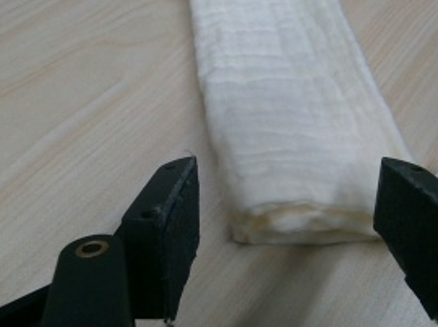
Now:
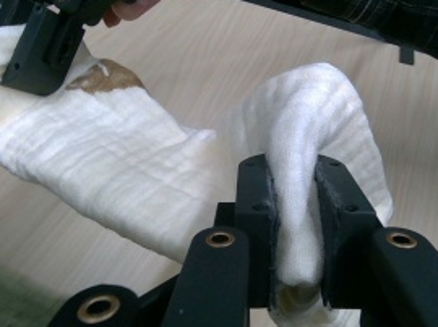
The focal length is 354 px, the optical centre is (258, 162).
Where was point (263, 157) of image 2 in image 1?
moved
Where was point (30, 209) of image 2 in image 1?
out of view
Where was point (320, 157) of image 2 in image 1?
moved
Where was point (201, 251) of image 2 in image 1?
on the gripper
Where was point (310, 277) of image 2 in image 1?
moved
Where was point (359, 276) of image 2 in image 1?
on the gripper
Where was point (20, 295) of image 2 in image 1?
out of view
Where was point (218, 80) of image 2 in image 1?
out of view
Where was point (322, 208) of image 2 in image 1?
on the gripper
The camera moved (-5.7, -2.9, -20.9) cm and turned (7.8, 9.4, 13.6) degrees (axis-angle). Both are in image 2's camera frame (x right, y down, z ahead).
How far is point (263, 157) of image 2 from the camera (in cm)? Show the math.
Same point in image 1: it moved, so can't triangulate
Depth by eye ≈ 11.5 cm
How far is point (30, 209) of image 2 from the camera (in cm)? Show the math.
Same point in image 1: out of view, so can't triangulate
Depth by eye ≈ 32.5 cm
